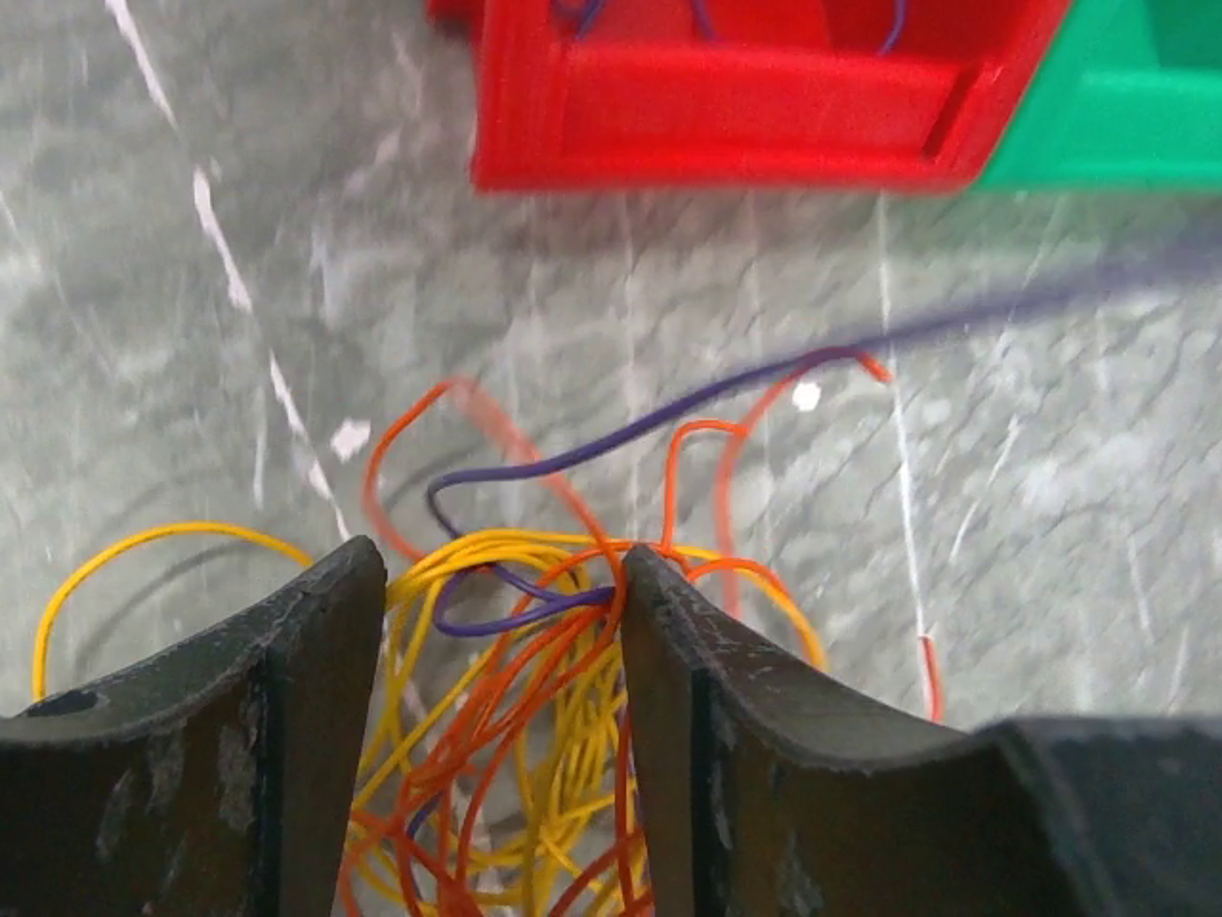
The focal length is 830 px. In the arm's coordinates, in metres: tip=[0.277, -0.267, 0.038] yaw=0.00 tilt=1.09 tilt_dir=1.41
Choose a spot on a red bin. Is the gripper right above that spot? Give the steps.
Red bin: at (705, 90)
Spot straight below the gripper: (466, 567)
Gap right in the image ~ 0.035 m
Gap up in the image ~ 0.090 m
Image right, in the arm's axes = (cos(yaw), sin(yaw)) = (cos(0.00), sin(0.00)) = (1.000, 0.000)
Image up, in the arm's axes = (-sin(yaw), cos(yaw)) = (0.000, 1.000)
Move = gap right * image right + gap up * image up = 0.035 * (1.000, 0.000) + 0.090 * (0.000, 1.000) = (0.035, 0.090) m
Goal = tip + move = (0.277, -0.267) + (0.035, 0.090) = (0.312, -0.177) m
Distance to move = sqrt(0.035**2 + 0.090**2) = 0.097 m
Lined up (within 0.02 m)? 0.097 >= 0.02, so no
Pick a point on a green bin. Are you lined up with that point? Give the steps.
Green bin: at (1184, 100)
Spot straight below the gripper: (466, 567)
Gap right in the image ~ 0.160 m
Gap up in the image ~ 0.112 m
Image right, in the arm's axes = (cos(yaw), sin(yaw)) = (cos(0.00), sin(0.00)) = (1.000, 0.000)
Image up, in the arm's axes = (-sin(yaw), cos(yaw)) = (0.000, 1.000)
Move = gap right * image right + gap up * image up = 0.160 * (1.000, 0.000) + 0.112 * (0.000, 1.000) = (0.160, 0.112) m
Goal = tip + move = (0.277, -0.267) + (0.160, 0.112) = (0.437, -0.155) m
Distance to move = sqrt(0.160**2 + 0.112**2) = 0.195 m
Lined up (within 0.02 m)? 0.195 >= 0.02, so no
